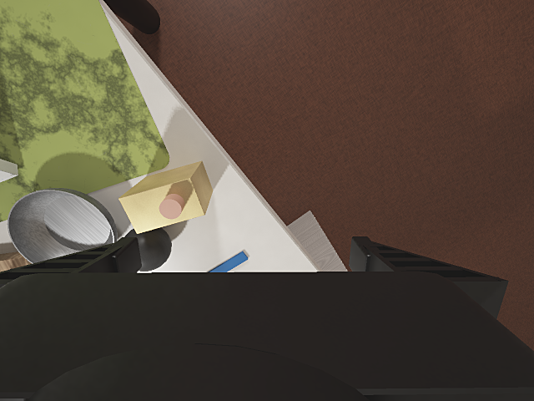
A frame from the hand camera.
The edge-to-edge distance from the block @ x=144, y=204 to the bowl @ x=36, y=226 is 2in.
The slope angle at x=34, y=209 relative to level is 46°.
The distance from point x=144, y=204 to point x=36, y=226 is 7in.
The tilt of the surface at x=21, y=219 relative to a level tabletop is 67°.
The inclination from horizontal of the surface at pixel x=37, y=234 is 45°.
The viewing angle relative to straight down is 22°.
